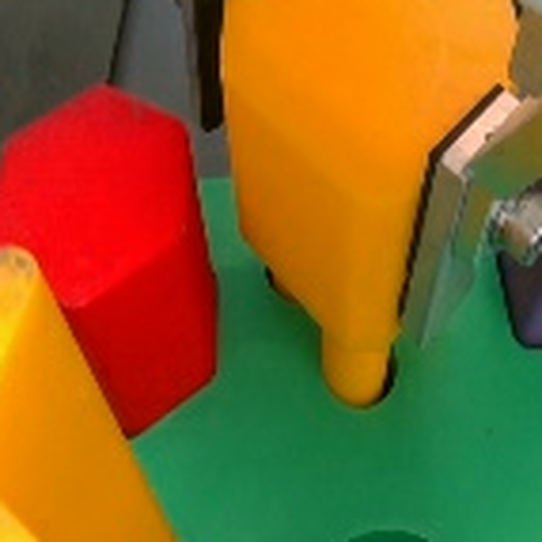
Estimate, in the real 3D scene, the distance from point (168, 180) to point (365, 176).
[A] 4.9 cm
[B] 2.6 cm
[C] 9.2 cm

A

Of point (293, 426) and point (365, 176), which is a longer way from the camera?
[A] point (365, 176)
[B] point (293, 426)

B

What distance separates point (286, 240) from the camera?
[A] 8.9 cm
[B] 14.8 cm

B

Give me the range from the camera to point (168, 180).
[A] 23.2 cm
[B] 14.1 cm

B

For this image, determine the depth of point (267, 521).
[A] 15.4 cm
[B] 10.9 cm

A

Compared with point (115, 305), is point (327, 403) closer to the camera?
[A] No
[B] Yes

A

